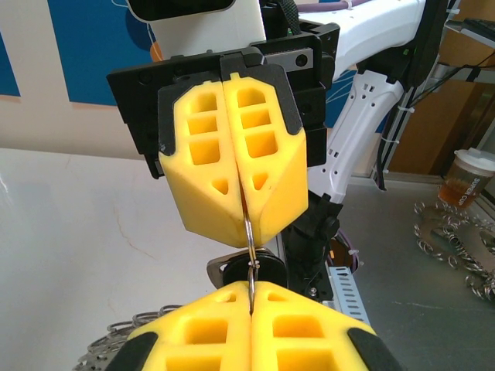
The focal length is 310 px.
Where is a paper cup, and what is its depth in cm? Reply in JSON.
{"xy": [466, 176], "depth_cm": 70.6}
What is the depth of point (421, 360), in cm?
42.6
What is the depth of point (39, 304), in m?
0.432
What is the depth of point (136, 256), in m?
0.522
